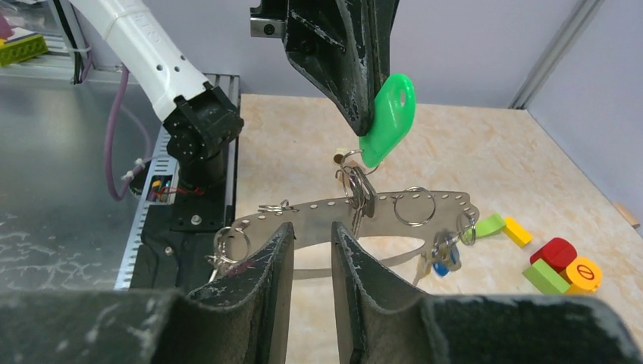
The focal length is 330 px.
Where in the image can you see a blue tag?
(439, 265)

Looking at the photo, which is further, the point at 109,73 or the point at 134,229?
the point at 109,73

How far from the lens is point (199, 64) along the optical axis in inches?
27.28

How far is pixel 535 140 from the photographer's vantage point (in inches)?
29.00

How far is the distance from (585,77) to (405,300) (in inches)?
34.84

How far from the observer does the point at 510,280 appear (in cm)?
47.3

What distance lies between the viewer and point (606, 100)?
66.8 centimetres

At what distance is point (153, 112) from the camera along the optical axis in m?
0.595

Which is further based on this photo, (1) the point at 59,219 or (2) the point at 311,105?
(2) the point at 311,105

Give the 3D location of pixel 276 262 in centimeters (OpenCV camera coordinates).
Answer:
(-1.4, 2.4, 9.9)

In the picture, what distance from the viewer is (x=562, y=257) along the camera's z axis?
47.5cm

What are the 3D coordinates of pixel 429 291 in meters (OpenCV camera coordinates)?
(0.146, 0.145, 0.441)

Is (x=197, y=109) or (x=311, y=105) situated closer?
(x=197, y=109)

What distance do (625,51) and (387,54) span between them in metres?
0.785

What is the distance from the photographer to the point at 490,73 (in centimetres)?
79.8

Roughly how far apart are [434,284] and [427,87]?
52.9 centimetres

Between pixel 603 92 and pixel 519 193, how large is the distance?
1.012 ft

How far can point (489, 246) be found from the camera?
1.672 feet
